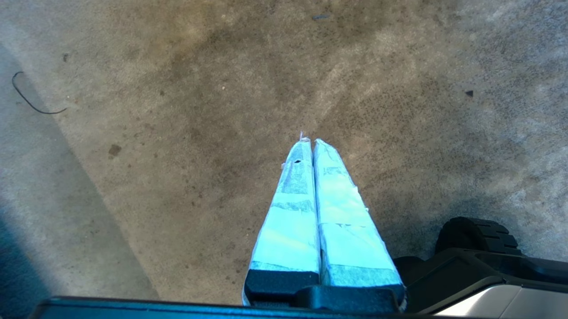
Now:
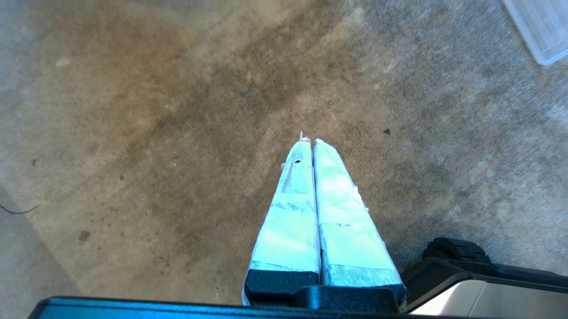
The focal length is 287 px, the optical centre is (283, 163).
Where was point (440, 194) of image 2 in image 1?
[509, 174]
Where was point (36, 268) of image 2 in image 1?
[63, 175]
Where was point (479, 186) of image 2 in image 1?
[554, 173]
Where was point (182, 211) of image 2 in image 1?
[223, 141]
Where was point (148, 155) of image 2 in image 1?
[195, 72]
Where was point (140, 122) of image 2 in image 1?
[190, 31]
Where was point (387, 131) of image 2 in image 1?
[469, 93]
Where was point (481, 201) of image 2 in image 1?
[551, 190]
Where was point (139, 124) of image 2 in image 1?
[188, 33]
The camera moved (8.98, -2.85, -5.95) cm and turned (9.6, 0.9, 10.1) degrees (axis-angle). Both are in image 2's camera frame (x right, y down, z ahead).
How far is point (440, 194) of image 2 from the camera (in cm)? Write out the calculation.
Match in image 1: (509, 174)
Lens distortion: small
Without the rotation = (509, 174) rotated by (-9.6, -0.9, -10.1) degrees = (506, 182)
Shift in x = 506 - 440 = 66 px
Pixels from centre = 506 - 283 = 223 px
Depth = (focal length · move right - pixels from centre · move ahead) / shift = (287 · 8.98 - 223 · (-5.95)) / 66 = (2577.26 - (-1326.85)) / 66 = 3904.11 / 66 = 59.2 cm
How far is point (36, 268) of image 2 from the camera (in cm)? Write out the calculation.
Match in image 1: (63, 175)
Lens distortion: small
Without the rotation = (63, 175) rotated by (-9.6, -0.9, -10.1) degrees = (58, 265)
Shift in x = 58 - 36 = 22 px
Pixels from centre = 58 - 283 = -225 px
Depth = (focal length · move right - pixels from centre · move ahead) / shift = (287 · 8.98 - (-225) · (-5.95)) / 22 = (2577.26 - 1338.75) / 22 = 1238.51 / 22 = 56.3 cm
